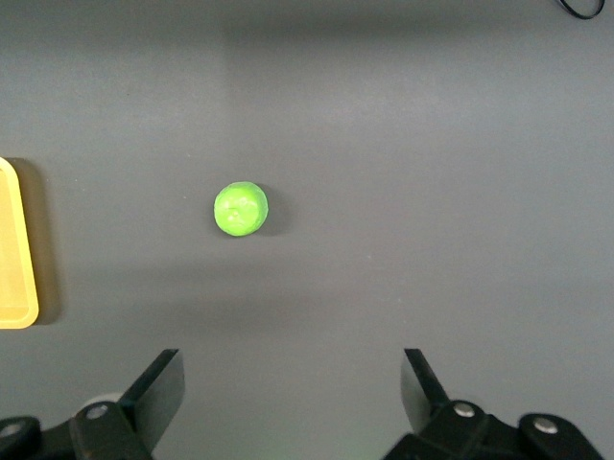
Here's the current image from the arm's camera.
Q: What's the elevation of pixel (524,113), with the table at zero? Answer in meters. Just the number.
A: 0.000
